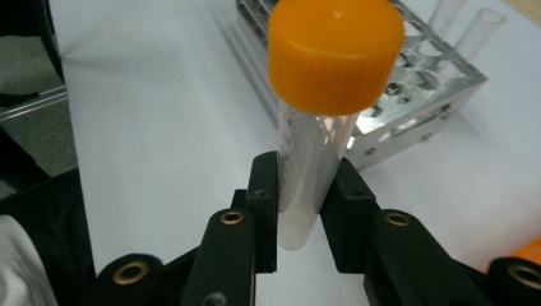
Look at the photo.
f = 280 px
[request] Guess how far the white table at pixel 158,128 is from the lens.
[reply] 27.2 centimetres
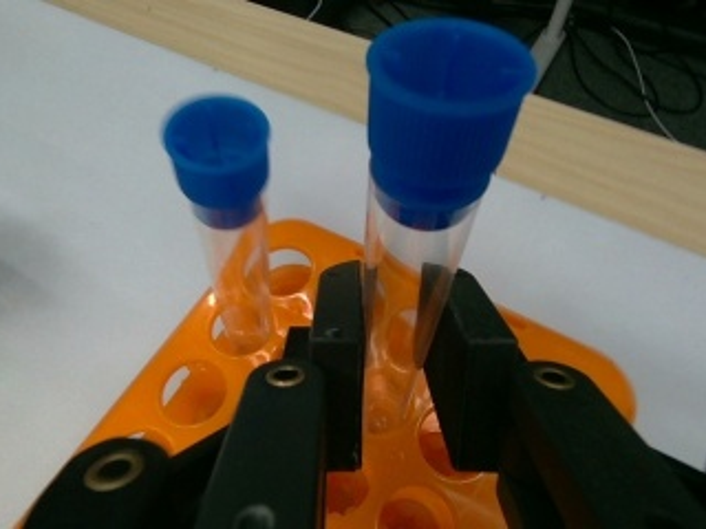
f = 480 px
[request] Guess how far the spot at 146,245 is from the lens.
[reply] 21.5 centimetres
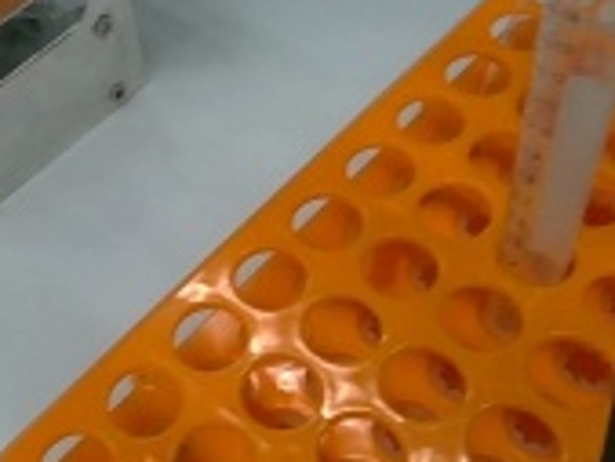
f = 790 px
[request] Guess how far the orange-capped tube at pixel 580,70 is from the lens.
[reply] 16.4 centimetres
